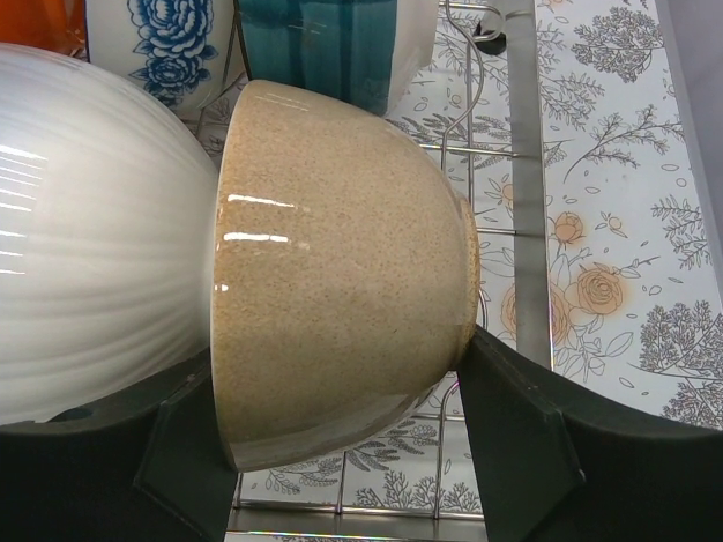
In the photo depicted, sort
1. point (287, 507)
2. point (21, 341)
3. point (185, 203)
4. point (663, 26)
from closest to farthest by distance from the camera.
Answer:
1. point (21, 341)
2. point (185, 203)
3. point (287, 507)
4. point (663, 26)

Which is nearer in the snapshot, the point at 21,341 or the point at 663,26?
the point at 21,341

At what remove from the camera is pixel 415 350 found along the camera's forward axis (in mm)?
105

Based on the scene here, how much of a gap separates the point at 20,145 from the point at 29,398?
0.178ft

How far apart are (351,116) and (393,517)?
185 millimetres

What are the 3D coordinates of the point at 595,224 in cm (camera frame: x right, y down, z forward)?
(13.6, -2.7, 26.3)

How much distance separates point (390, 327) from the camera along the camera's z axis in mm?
100

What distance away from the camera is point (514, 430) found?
92 mm

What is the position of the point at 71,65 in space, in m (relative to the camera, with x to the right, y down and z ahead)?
(-0.074, -0.053, 0.115)

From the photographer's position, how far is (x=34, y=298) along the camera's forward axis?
0.09m

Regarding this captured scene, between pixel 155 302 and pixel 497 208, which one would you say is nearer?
pixel 155 302

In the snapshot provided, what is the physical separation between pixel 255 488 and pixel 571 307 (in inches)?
7.40

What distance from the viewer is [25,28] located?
6.60 inches

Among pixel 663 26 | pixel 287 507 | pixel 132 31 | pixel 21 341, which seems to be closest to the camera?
pixel 21 341

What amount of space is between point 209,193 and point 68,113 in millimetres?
38

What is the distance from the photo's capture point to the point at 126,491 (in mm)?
63

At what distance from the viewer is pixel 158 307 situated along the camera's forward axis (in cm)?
11.0

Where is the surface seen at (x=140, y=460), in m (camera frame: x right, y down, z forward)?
(-0.033, 0.028, 0.067)

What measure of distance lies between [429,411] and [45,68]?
0.660 feet

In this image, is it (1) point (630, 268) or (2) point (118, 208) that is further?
(1) point (630, 268)

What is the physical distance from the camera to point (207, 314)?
12.3cm

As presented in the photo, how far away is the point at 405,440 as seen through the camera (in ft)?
0.73

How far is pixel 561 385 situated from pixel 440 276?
0.04 metres
